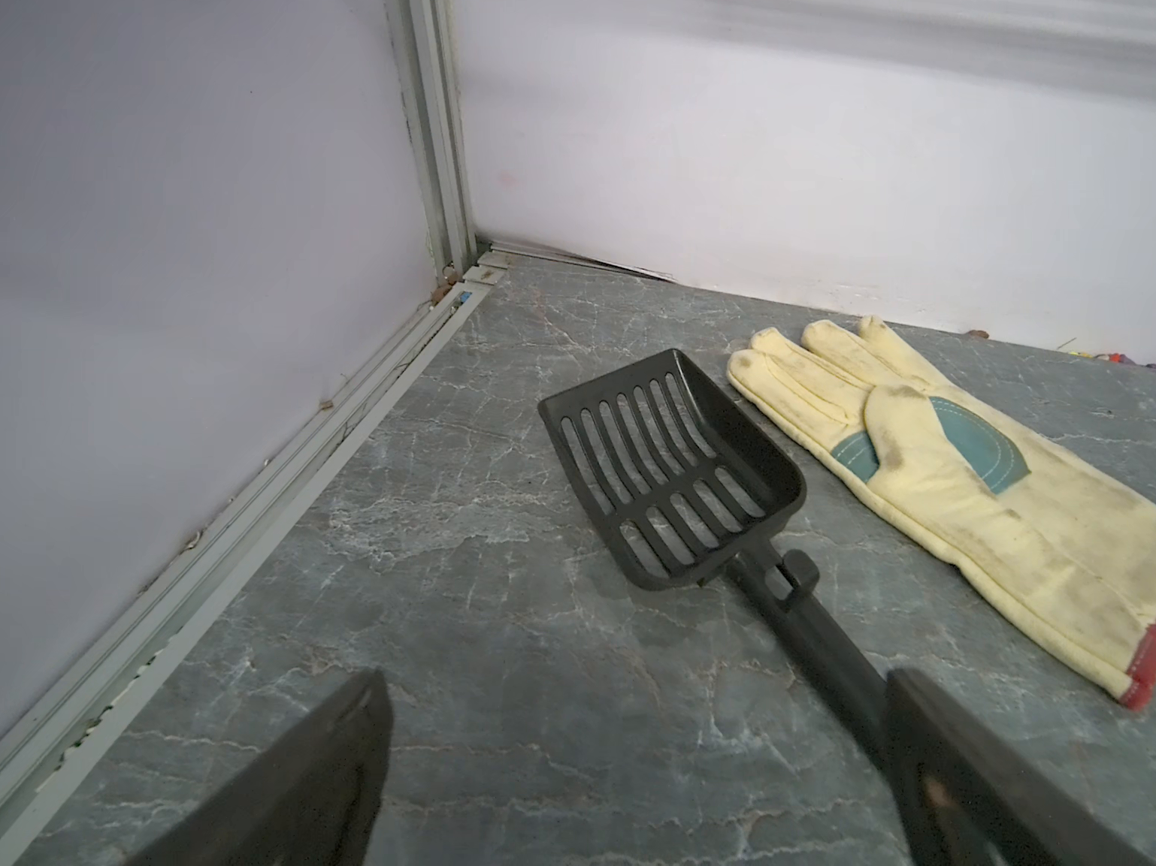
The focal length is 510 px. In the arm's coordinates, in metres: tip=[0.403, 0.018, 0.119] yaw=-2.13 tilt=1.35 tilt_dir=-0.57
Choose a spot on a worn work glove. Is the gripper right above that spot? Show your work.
Worn work glove: pixel (1081, 560)
Spot straight below the gripper: (608, 850)
Error right in the picture: about 0.226 m
Error up in the picture: about 0.105 m
Picture right, in the arm's axes = (cos(yaw), sin(yaw)) = (cos(-2.13), sin(-2.13)) = (-0.531, -0.848)
Picture up, in the arm's axes = (-sin(yaw), cos(yaw)) = (0.848, -0.531)
Move = error right * picture right + error up * picture up = 0.226 * (-0.531, -0.848) + 0.105 * (0.848, -0.531) = (-0.031, -0.247) m
Goal = tip + move = (0.403, 0.018) + (-0.031, -0.247) = (0.372, -0.229) m
Distance to move = sqrt((-0.031)^2 + (-0.247)^2) = 0.249 m
Lined up (within 0.02 m)? 0.249 >= 0.02, so no
